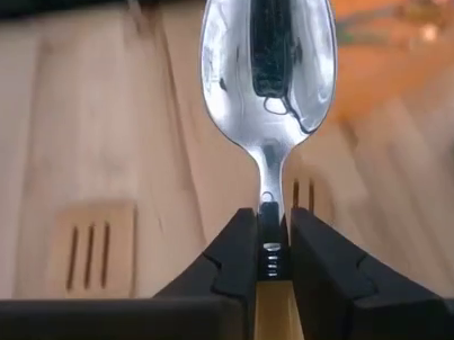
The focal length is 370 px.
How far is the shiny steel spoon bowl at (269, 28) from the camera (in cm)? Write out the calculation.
True span ≈ 3.4 cm
Edge pixels: (211, 117), (325, 117)
Span in the image = 325 - 211 = 114 px
Depth = focal length × true span / span in the image = 370 × 3.4 / 114 = 11.0 cm
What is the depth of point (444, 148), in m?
0.31
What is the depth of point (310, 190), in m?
0.28
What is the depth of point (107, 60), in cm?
37.8
